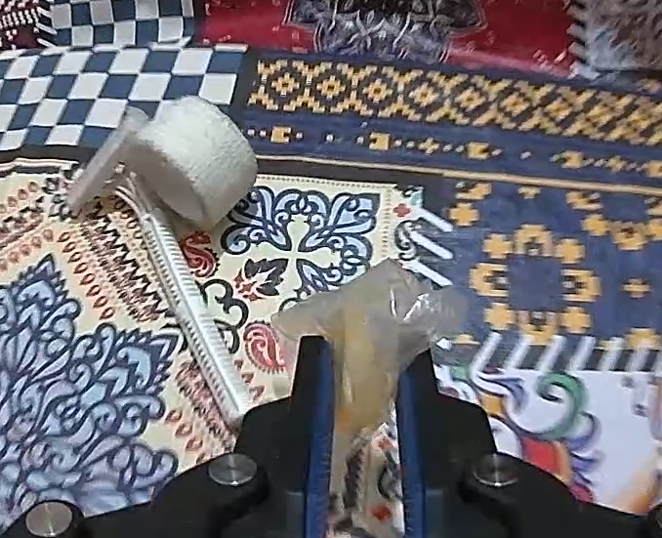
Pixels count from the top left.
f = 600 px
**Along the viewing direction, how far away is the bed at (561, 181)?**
202 mm

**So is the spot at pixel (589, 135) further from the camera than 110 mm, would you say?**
yes

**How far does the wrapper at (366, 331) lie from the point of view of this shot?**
114 mm

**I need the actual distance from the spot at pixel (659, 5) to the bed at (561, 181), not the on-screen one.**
141 mm

